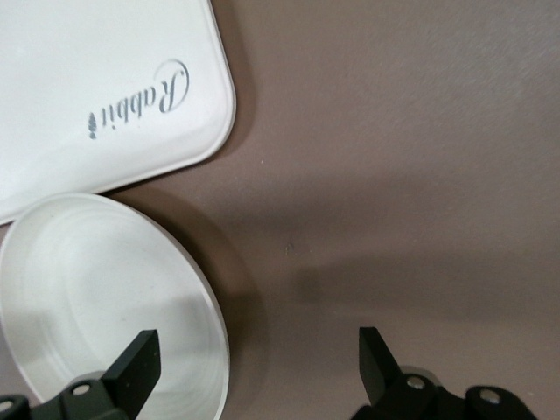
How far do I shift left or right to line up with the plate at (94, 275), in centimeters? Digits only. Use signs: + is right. -13.0
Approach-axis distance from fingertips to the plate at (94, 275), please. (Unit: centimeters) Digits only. 9.2
